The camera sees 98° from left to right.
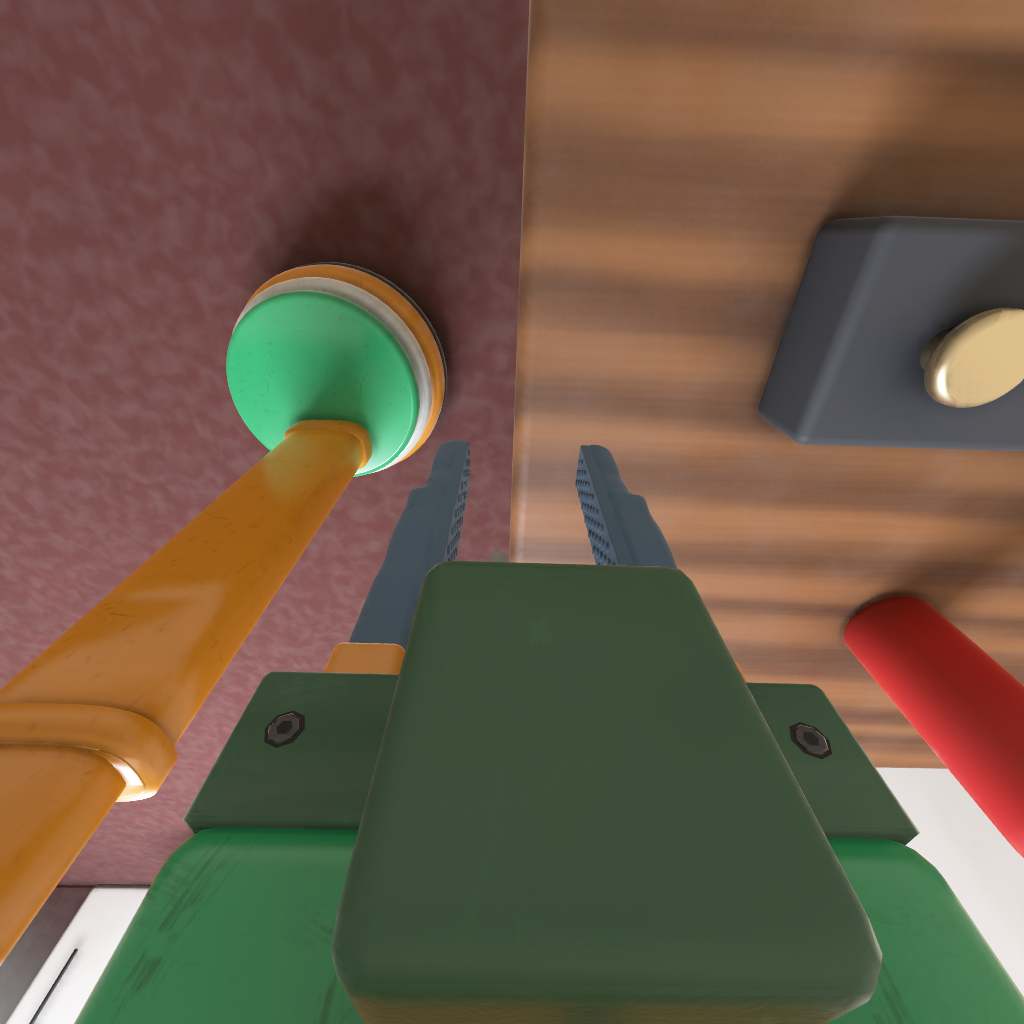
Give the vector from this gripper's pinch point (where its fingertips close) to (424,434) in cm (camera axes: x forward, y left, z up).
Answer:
(79.3, 19.6, 15.1)

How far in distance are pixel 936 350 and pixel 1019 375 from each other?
0.103ft

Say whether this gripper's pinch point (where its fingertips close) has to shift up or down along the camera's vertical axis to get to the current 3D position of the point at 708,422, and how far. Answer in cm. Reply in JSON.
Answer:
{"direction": "up", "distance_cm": 3.1}

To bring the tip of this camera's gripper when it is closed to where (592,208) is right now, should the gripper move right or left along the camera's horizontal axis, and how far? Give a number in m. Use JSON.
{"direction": "right", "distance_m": 0.031}

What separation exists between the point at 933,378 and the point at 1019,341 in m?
0.026

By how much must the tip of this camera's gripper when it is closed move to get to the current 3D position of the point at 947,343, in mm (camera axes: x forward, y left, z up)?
(-5, -157, 44)

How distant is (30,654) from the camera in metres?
1.493

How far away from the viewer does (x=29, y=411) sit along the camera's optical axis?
41.05 inches

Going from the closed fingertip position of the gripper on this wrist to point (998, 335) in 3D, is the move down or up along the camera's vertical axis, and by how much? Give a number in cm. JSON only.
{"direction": "up", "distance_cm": 4.4}

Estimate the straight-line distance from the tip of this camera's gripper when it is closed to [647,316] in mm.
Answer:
110

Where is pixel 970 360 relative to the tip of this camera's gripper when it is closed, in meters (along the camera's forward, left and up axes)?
(-0.006, -0.164, 0.037)

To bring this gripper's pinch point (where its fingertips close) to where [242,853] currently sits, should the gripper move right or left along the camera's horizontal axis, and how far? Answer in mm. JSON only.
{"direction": "left", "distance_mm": 31}

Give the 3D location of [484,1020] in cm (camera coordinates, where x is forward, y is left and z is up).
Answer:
(2.6, 0.2, -3.0)

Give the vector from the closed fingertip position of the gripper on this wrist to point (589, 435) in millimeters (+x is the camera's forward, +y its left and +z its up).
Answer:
(80, -39, 25)

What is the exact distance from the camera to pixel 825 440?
20.2 centimetres

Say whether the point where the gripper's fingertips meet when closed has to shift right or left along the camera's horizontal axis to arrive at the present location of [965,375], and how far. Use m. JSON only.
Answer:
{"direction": "right", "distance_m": 0.165}

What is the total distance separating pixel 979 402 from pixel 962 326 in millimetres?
32

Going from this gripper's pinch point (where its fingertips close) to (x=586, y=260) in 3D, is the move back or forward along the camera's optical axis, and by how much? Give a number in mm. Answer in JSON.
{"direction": "forward", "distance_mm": 35}

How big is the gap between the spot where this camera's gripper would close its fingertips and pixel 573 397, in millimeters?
86

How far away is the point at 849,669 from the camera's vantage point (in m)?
0.355
